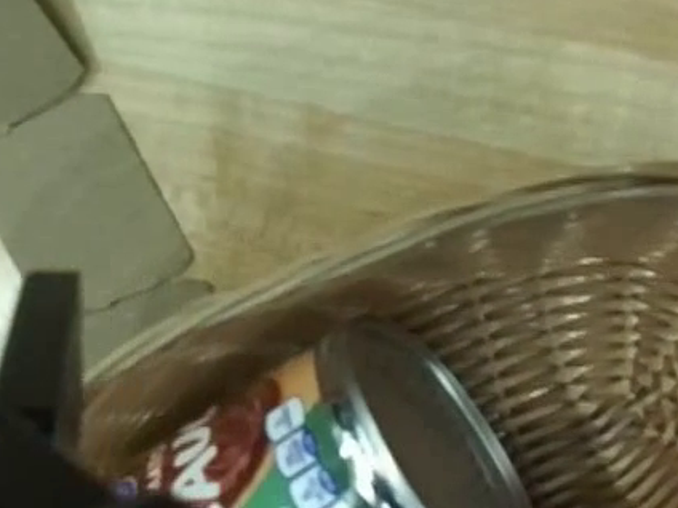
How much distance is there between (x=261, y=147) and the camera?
27.1 centimetres

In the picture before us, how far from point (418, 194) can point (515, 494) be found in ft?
0.224

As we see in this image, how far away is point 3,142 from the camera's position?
279mm

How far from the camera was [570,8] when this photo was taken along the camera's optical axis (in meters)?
0.250

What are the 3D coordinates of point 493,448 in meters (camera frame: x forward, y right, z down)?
(0.268, 0.033, 0.043)

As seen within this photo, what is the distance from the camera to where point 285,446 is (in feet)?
0.746

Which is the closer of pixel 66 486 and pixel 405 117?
pixel 66 486

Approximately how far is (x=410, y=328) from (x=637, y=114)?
0.068 m

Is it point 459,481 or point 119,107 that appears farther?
point 119,107

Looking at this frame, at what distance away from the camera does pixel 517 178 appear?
0.869ft

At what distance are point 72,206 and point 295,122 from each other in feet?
0.198

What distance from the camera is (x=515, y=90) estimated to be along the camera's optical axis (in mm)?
258

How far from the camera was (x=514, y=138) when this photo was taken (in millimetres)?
262

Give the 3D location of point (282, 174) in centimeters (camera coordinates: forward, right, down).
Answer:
(27.3, -1.3, -1.9)

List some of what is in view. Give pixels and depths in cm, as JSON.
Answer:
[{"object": "green can", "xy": [339, 475], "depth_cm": 22.0}]

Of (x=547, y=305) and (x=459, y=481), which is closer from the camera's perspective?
(x=459, y=481)

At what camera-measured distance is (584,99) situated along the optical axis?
0.256 meters

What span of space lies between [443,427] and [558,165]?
6.3 cm
